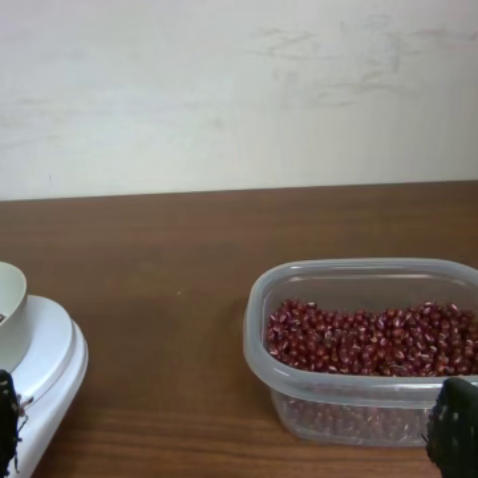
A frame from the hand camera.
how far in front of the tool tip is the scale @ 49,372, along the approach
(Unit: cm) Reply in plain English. In the pointing direction, the distance still to close between the jaws and the scale @ 49,372 is 15.5 cm.
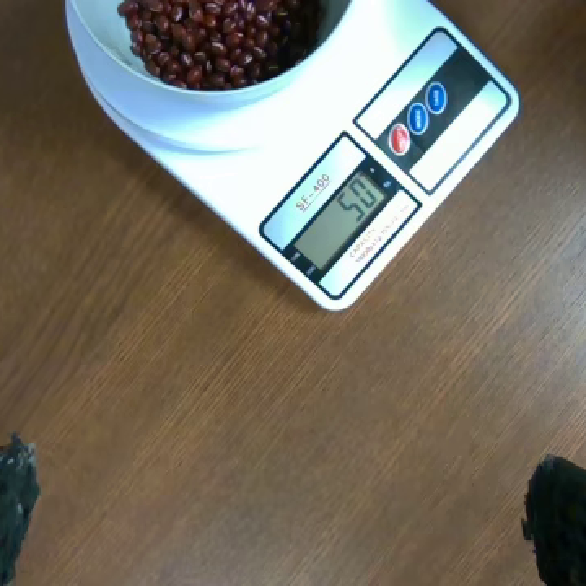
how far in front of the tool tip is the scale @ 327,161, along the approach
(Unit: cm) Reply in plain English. In the pointing direction, the distance still to close between the jaws and the scale @ 327,161 is 20.0 cm.
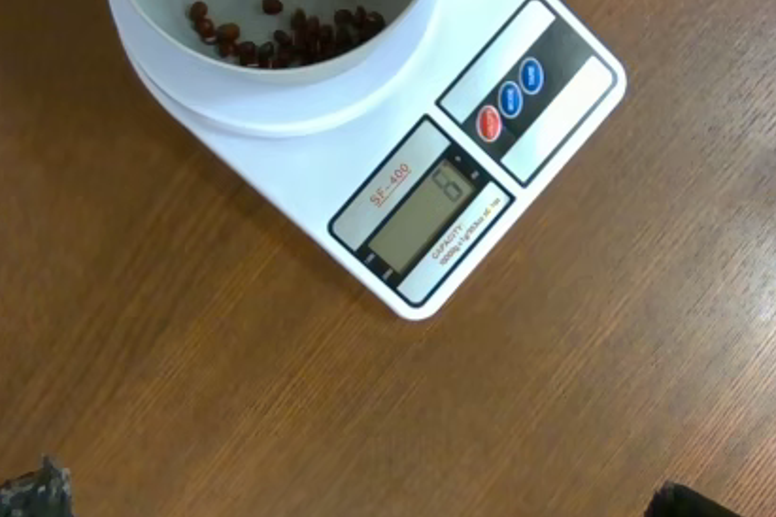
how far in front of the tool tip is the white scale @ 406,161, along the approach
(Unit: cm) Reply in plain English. In the pointing direction, the distance still to close between the jaws and the white scale @ 406,161 is 19.8 cm.
